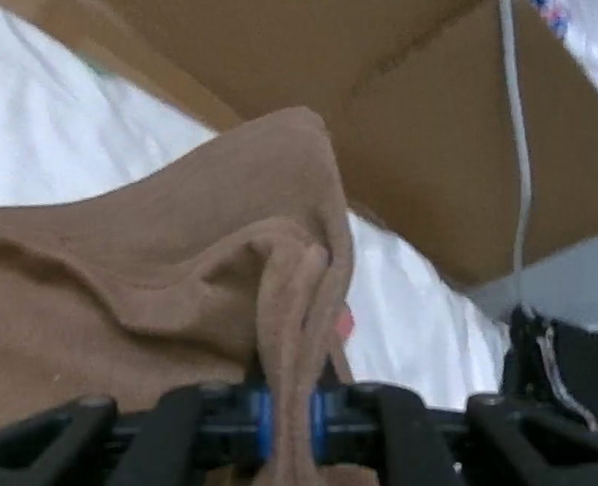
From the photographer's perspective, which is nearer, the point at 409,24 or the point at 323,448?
the point at 323,448

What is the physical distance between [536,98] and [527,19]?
6.4cm

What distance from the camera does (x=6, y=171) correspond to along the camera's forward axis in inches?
9.21

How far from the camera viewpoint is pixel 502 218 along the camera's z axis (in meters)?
0.461

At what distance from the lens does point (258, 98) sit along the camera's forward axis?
0.427 meters

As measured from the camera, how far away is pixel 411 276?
423 mm

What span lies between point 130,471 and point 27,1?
33.0 centimetres

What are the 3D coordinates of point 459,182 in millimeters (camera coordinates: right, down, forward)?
(133, -49, 439)

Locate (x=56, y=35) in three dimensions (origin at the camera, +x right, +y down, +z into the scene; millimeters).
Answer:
(-150, -128, 299)

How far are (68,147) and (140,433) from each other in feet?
0.723

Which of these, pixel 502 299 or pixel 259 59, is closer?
pixel 259 59

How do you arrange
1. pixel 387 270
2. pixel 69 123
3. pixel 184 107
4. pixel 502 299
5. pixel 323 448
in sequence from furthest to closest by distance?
pixel 502 299 > pixel 387 270 > pixel 184 107 > pixel 69 123 > pixel 323 448

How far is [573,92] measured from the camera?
1.123ft

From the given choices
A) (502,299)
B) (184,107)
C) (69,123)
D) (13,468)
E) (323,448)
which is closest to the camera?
(13,468)

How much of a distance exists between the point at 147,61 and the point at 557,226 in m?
0.361

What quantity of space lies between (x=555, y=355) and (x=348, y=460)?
0.355 m

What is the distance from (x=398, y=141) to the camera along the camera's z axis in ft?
1.372

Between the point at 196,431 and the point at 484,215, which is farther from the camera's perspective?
the point at 484,215

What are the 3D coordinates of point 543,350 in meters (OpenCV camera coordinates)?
(0.201, 0.089, 0.413)

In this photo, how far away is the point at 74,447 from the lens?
74 mm

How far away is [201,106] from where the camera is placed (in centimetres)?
36.8

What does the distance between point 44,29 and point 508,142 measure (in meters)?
0.343

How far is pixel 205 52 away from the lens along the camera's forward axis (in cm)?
40.2
